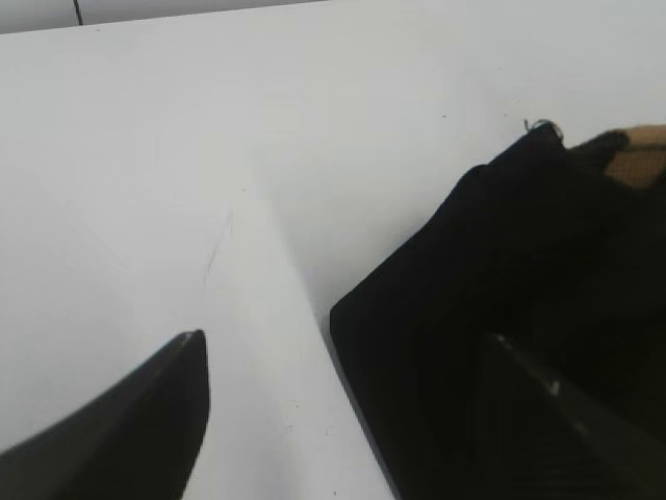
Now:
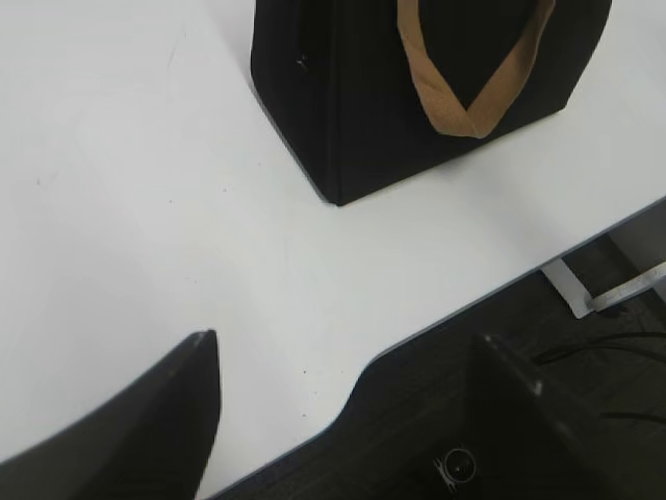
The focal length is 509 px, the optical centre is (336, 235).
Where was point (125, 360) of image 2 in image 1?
out of view
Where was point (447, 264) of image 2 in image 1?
out of view
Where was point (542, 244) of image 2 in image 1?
out of view
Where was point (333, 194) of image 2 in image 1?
out of view
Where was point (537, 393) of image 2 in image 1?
on the gripper
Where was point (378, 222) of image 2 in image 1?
out of view
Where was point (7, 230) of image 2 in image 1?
out of view
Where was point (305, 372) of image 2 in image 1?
out of view
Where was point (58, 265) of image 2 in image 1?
out of view
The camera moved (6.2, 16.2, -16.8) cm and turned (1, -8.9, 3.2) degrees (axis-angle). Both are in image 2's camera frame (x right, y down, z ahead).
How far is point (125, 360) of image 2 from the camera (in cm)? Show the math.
Match in image 1: out of view, so can't triangulate
Depth by eye ~ 31.6 cm
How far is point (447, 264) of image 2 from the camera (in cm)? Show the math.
Match in image 1: out of view, so can't triangulate
Depth by eye ~ 36.6 cm
